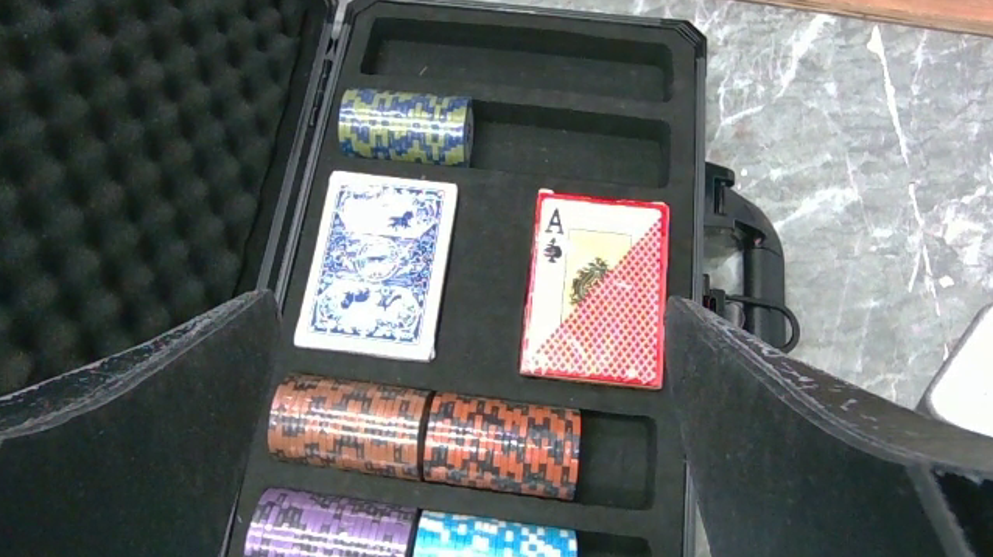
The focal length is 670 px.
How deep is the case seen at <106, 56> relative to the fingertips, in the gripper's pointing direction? It's 17.9 centimetres.
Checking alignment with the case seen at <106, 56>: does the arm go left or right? I'm going with left.
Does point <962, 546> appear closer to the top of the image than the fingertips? No.
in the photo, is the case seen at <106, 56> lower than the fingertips No.
